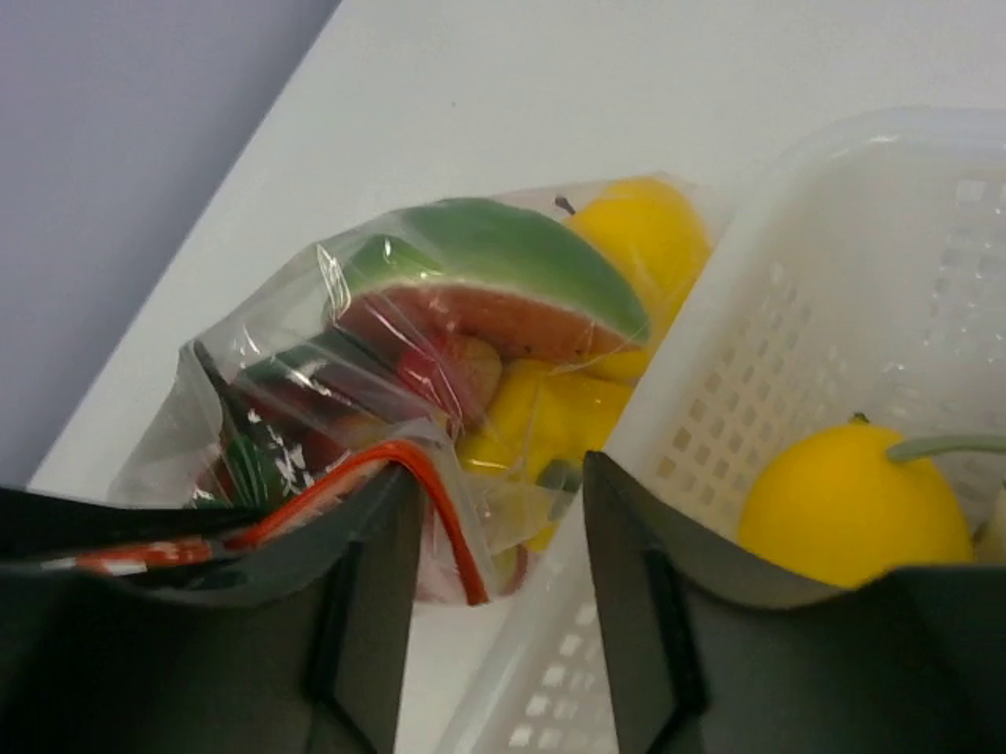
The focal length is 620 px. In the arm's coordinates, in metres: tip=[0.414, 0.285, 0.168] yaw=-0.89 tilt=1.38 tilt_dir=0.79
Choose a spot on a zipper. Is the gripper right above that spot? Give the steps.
Zipper: at (411, 461)
Spot straight below the gripper: (680, 565)
Error right in the picture ≈ -0.010 m
Error up in the picture ≈ -0.005 m, ignoring height (the point only appears above the landing spot because of the viewpoint)
Picture right, in the arm's axes = (cos(yaw), sin(yaw)) = (cos(-0.89), sin(-0.89)) = (0.629, -0.777)
Picture up, in the arm's axes = (-sin(yaw), cos(yaw)) = (0.777, 0.629)
Move = error right × picture right + error up × picture up = -0.010 × (0.629, -0.777) + (-0.005) × (0.777, 0.629) = (-0.010, 0.005) m
Target = tip + move = (0.414, 0.285) + (-0.010, 0.005) = (0.404, 0.290) m
Distance to move = √((-0.010)² + 0.005²) = 0.011 m
Lined up (within 0.02 m)? 0.011 < 0.02, so yes
